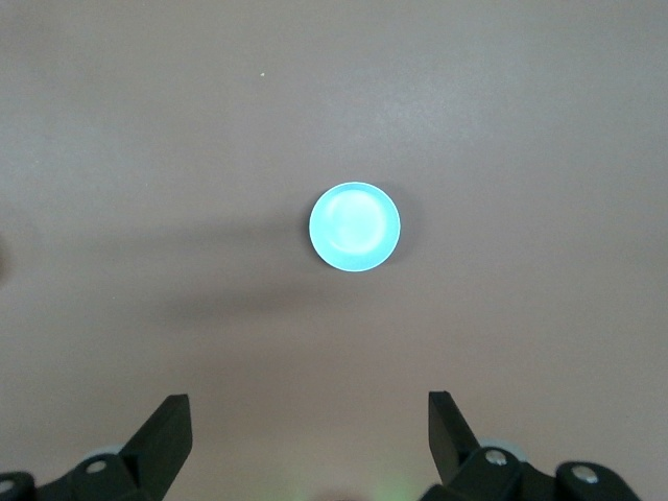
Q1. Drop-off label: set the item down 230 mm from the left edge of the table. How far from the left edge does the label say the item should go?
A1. The label says it should go 230 mm from the left edge.

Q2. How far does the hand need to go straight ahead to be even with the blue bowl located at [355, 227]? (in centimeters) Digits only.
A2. 42.0

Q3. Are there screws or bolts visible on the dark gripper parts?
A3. Yes, there are metallic screw heads on them.

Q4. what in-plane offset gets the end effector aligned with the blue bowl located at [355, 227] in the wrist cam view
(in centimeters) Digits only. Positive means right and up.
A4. 4.1, 4.7

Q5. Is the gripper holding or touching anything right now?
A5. No, the gripper doesn't appear to be holding or touching anything.

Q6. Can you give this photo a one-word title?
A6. Solitude

